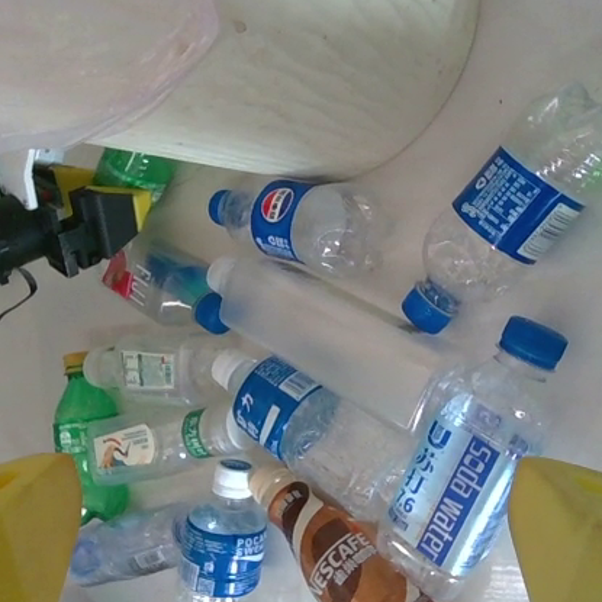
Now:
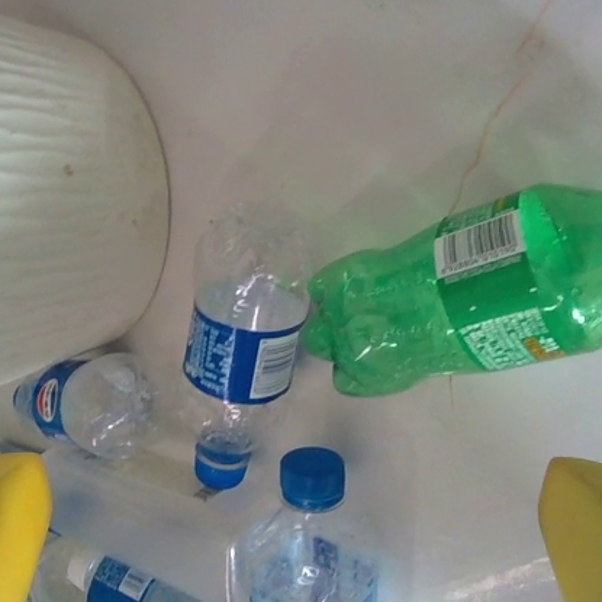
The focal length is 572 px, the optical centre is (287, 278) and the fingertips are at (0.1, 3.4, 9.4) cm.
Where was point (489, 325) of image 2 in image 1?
out of view
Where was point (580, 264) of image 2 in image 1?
out of view
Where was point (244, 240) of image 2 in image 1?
[587, 112]
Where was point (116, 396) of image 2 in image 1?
[358, 219]
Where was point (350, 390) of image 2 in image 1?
out of view
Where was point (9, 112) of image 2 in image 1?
out of view
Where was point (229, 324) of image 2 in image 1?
[541, 178]
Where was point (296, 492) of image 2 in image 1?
[523, 345]
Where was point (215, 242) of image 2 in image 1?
[554, 105]
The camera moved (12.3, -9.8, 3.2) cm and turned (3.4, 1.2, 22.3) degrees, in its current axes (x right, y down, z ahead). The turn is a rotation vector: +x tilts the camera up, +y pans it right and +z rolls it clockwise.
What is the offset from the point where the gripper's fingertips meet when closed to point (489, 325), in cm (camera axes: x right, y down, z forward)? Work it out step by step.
Same point in image 1: out of view, so can't triangulate
Estimated depth ≈ 18.9 cm
Right of the camera = (x − centre x) × depth ÷ focal length = (489 − 287) × 18.9 ÷ 572 = 6.7 cm
Down from the camera = (y − centre y) × depth ÷ focal length = (325 − 278) × 18.9 ÷ 572 = 1.6 cm
Offset = (right, down, depth) − fingertips = (6.7, 1.6, 18.9) − (0.1, 3.4, 9.4) = (6.6, -1.8, 9.5) cm
Between the fingers? no
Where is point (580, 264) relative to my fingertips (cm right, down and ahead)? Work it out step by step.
Same point in image 1: out of view, so can't triangulate
Estimated depth ≈ 17.8 cm
Right of the camera = (x − centre x) × depth ÷ focal length = (580 − 287) × 17.8 ÷ 572 = 9.1 cm
Down from the camera = (y − centre y) × depth ÷ focal length = (264 − 278) × 17.8 ÷ 572 = -0.4 cm
Offset = (right, down, depth) − fingertips = (9.1, -0.4, 17.8) − (0.1, 3.4, 9.4) = (9.0, -3.8, 8.4) cm
Between the fingers? no
